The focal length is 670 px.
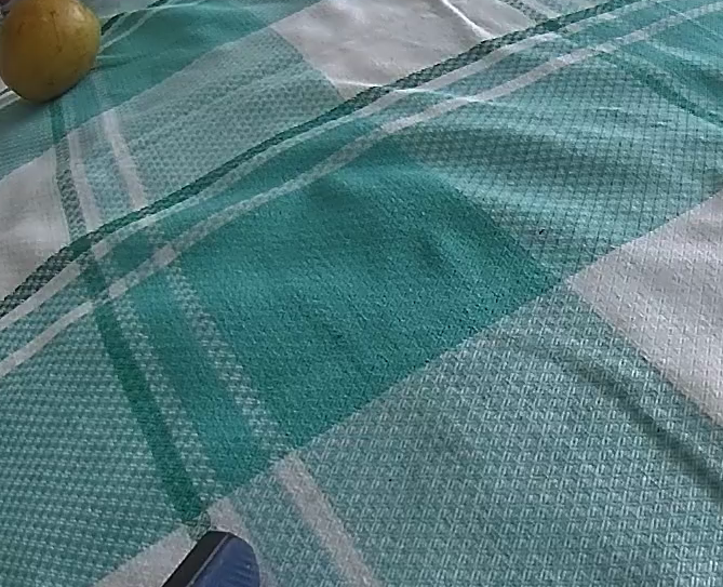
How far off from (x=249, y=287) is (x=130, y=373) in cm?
3.5

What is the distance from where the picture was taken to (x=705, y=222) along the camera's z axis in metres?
0.144

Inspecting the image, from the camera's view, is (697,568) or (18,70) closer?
(697,568)

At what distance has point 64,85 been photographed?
0.259 metres

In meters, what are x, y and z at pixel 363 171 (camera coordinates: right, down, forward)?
(0.000, -0.033, 0.178)

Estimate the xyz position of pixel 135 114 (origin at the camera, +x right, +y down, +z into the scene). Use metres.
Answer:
(-0.085, -0.065, 0.229)

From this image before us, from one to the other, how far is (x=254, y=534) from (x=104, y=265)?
0.095 meters

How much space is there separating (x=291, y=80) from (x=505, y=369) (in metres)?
0.135

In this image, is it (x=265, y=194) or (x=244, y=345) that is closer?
(x=244, y=345)

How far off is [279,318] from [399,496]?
0.172 ft

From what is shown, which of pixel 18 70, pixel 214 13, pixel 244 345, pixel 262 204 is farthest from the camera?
pixel 214 13

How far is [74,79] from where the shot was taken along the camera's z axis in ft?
0.856

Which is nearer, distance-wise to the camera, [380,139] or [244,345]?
[244,345]

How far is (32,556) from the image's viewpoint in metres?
0.125

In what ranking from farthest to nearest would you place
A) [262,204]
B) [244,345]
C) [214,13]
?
[214,13] → [262,204] → [244,345]

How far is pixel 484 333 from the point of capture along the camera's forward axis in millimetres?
136

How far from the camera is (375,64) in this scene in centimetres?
21.5

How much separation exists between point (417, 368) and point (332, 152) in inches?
3.08

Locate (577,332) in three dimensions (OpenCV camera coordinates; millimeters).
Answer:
(44, 8, 131)

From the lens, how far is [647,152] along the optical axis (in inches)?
6.41

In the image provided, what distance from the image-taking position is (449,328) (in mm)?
139

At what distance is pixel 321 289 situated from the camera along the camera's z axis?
0.155 m
